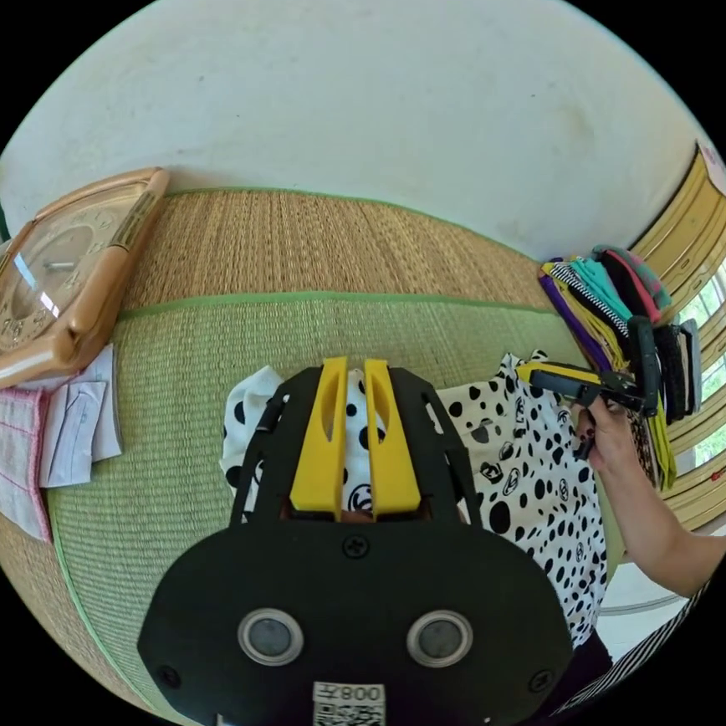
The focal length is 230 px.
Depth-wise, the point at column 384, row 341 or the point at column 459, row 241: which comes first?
The point at column 384, row 341
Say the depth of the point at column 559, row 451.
307 mm
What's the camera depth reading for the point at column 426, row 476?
68 mm
